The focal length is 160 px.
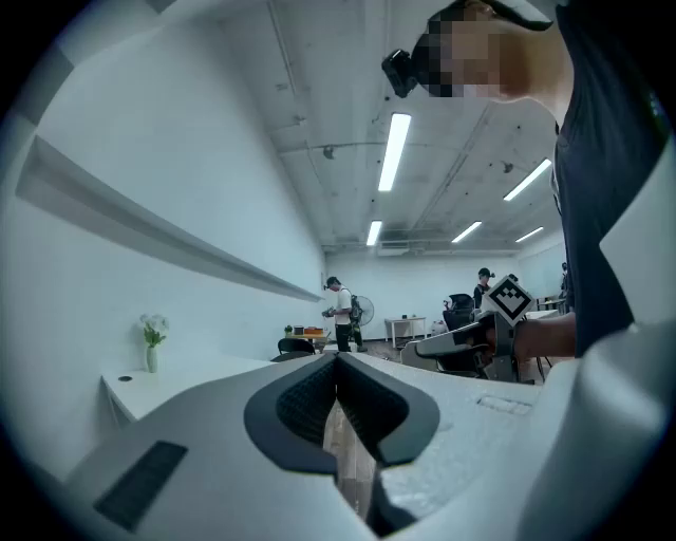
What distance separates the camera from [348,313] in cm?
251.5

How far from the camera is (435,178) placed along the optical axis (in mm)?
2604

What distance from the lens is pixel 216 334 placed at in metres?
0.98

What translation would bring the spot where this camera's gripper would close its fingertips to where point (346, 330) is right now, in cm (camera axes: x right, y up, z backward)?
(15.0, -90.4, -241.9)

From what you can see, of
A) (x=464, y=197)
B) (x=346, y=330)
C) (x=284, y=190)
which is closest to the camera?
(x=284, y=190)

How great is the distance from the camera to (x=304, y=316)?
3097 millimetres

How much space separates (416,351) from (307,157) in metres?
2.64

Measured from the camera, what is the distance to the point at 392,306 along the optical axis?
4.68 m

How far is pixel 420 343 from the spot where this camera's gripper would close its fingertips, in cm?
18.7

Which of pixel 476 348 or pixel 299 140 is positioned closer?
pixel 476 348

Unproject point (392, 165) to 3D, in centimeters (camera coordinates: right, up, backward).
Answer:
(73.8, 143.7, -184.3)

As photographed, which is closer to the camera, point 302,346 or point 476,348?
point 476,348

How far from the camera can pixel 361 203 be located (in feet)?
10.89

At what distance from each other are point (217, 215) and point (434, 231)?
5.45 m

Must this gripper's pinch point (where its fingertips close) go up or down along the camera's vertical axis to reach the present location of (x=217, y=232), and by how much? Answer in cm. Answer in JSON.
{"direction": "up", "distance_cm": 31.6}

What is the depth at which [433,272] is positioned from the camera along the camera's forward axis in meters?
4.75

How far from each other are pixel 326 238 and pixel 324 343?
2754 mm

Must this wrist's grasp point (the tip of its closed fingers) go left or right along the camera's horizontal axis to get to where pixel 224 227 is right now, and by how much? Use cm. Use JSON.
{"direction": "left", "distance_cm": 81.1}

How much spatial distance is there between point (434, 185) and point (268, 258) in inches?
135.42

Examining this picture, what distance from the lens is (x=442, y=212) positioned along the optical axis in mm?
3715

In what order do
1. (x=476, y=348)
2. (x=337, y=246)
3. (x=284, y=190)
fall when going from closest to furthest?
1. (x=476, y=348)
2. (x=284, y=190)
3. (x=337, y=246)

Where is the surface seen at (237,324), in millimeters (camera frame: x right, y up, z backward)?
(-881, -465, -1231)

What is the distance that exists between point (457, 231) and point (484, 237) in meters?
1.21

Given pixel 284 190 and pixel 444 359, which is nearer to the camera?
pixel 444 359

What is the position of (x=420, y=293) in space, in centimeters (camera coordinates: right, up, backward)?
(263.7, -66.6, -467.1)

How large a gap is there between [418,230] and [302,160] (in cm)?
395.5

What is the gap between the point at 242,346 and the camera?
125.2 cm
